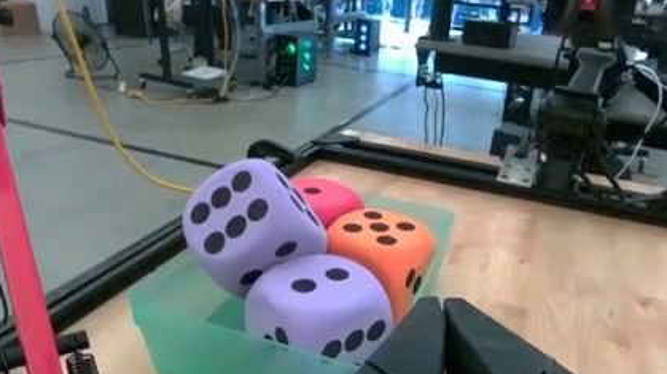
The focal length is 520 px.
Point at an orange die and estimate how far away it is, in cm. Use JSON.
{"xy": [378, 236], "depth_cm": 42.6}
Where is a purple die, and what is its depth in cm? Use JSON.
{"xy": [317, 304], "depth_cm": 33.5}
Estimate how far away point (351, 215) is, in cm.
45.7
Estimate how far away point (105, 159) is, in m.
2.88
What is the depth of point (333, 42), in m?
5.16
